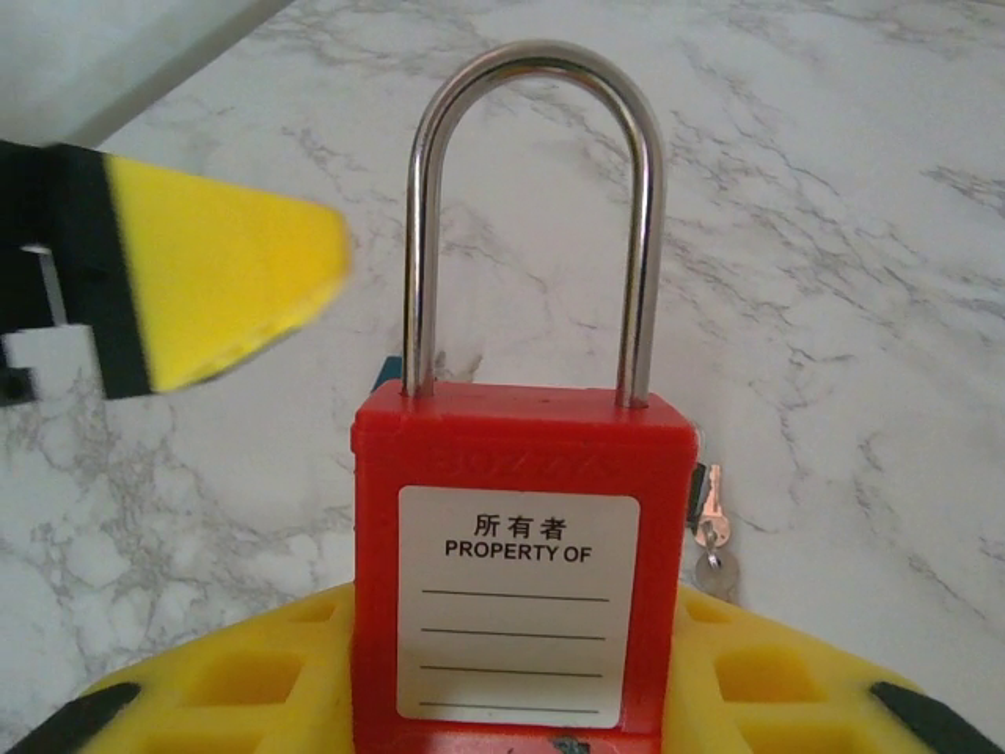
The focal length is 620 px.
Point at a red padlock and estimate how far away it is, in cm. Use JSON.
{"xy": [523, 589], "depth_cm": 6.8}
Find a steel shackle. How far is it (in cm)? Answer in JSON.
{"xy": [534, 60], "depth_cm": 6.9}
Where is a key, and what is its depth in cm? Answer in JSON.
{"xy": [710, 531], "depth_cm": 26.7}
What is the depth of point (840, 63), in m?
0.405
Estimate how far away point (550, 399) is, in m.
0.077
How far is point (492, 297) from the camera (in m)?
0.355
